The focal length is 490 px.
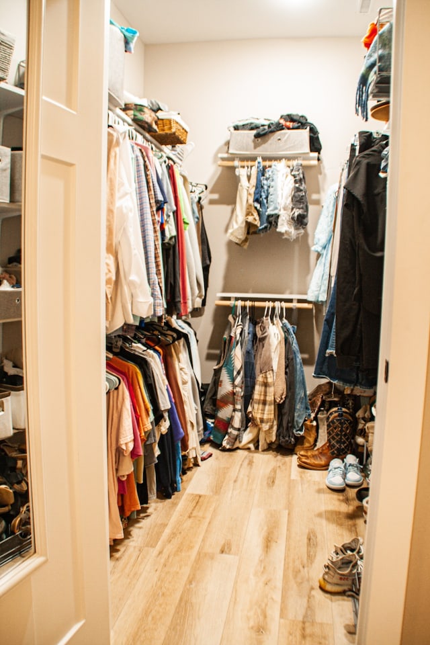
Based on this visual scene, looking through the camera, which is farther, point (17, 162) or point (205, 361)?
point (205, 361)

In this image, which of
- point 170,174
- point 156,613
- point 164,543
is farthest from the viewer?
point 170,174

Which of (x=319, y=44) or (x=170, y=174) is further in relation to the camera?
(x=319, y=44)

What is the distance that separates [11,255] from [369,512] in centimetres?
119

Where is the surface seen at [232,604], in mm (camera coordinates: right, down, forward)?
(62, 1015, 1768)

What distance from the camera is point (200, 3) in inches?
123

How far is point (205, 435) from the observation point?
3.43 meters

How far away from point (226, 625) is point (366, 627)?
0.50 m

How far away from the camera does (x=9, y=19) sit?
1.09 meters

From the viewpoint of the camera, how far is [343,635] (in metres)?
1.61

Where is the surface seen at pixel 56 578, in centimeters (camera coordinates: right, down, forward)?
(-42, 68, 130)

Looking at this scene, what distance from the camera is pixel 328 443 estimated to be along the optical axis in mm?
3137

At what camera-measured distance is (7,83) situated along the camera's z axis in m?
1.15

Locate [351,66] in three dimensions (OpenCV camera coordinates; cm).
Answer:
(97, -184, 351)

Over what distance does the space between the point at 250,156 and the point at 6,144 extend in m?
2.60

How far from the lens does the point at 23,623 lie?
119 centimetres

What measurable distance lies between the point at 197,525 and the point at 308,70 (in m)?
3.14

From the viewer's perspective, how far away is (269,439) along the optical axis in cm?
332

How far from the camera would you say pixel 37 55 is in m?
1.14

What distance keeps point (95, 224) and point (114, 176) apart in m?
0.69

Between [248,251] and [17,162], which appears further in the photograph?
[248,251]

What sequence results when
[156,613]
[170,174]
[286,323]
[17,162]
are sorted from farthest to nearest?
[286,323]
[170,174]
[156,613]
[17,162]

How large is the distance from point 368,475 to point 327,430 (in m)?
0.46
